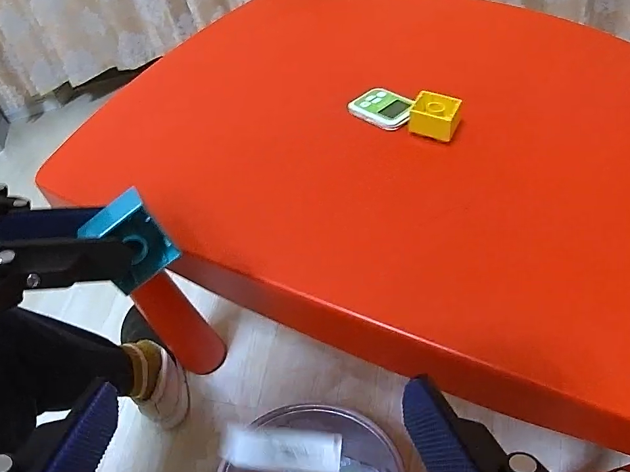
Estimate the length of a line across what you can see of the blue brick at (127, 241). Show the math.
Real size ~ 4.0 cm
Edge pixels: (102, 208), (153, 276)
Size in the image = sqrt((153 - 102)**2 + (276 - 208)**2) = 85 px
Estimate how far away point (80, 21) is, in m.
1.287
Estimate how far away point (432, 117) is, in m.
0.254
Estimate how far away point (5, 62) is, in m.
1.498
